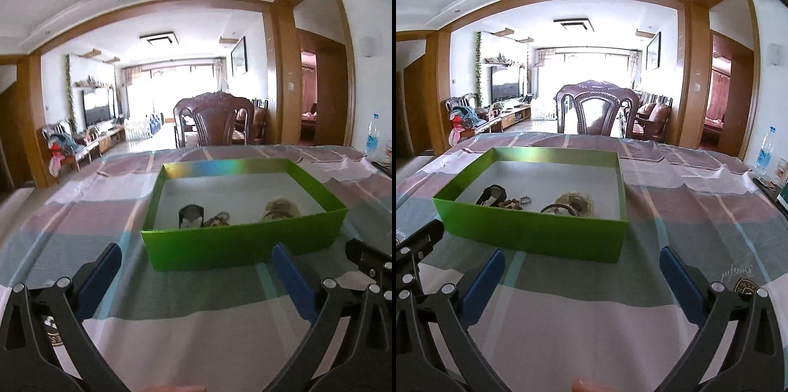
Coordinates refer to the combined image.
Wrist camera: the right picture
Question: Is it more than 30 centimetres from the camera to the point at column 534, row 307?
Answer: nope

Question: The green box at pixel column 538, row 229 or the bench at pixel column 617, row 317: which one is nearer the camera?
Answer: the bench

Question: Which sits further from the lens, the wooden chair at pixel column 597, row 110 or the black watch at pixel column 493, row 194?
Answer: the wooden chair

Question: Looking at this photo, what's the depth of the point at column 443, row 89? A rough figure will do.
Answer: 195 centimetres

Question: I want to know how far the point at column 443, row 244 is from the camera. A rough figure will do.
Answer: 22 centimetres

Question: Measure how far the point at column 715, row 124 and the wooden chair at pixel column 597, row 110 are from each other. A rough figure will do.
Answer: 424 centimetres

